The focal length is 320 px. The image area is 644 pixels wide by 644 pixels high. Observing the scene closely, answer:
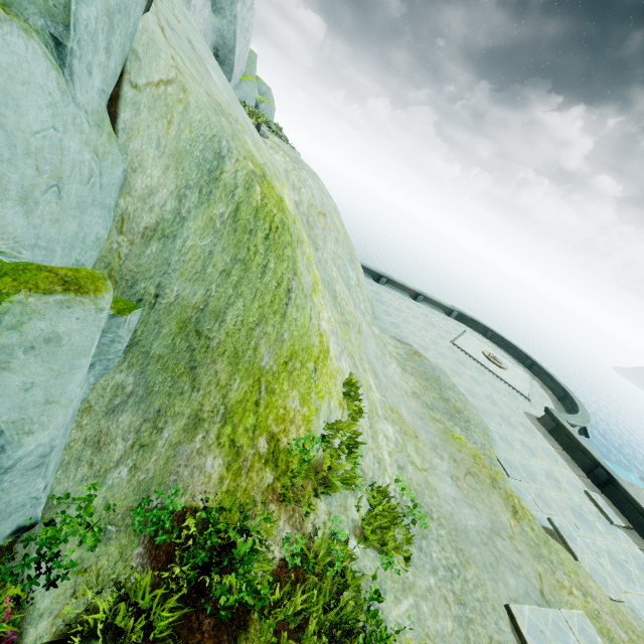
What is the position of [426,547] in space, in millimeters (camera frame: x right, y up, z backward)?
(2104, -4563, -6504)

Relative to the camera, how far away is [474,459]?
10.2 m

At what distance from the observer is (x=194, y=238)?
3.92 metres

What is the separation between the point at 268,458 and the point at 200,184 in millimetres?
3851

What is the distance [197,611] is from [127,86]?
5.71m

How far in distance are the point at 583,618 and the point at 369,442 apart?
583cm

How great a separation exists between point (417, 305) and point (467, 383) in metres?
9.80

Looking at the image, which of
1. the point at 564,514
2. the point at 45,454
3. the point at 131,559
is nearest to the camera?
the point at 45,454

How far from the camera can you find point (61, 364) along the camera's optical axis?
239 cm

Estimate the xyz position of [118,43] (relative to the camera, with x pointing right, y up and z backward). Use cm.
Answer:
(-187, 255, -296)

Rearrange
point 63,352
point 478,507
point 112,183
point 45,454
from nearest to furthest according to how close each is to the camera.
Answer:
point 63,352
point 45,454
point 112,183
point 478,507

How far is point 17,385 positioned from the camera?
2195mm

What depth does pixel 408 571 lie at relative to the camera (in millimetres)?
5762

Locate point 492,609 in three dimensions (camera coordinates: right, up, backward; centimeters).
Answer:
(327, -550, -617)

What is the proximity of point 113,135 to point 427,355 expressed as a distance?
16671 millimetres

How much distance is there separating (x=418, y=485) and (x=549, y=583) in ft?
11.8

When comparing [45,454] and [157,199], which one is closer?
[45,454]

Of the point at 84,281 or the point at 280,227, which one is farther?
the point at 280,227

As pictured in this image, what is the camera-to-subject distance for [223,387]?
430 centimetres

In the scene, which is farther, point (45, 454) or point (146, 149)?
point (146, 149)

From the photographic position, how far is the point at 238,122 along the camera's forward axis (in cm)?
470

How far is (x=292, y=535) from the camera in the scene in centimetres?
483

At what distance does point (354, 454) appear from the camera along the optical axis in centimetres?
609
